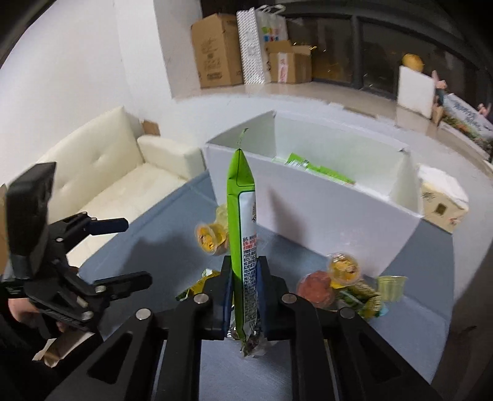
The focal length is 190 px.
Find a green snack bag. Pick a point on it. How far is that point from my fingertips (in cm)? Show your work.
Where the fingertips would meet: at (244, 265), depth ≈ 12.9 cm
Green snack bag: at (240, 185), depth ≈ 9.0 cm
Ahead = object depth - fingertip depth = 9.0 - 12.9 = -3.9 cm
Right of the fingertips ≈ -0.2 cm
Down from the fingertips ≈ -5.0 cm
Total distance = sqrt(ahead^2 + right^2 + down^2) = sqrt((-3.9)^2 + (-0.2)^2 + (-5.0)^2) = 6.3 cm
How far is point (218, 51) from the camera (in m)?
0.617
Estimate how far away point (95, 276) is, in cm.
24.6
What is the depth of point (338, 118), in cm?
39.3
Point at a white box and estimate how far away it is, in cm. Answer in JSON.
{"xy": [368, 219], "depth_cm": 16.0}
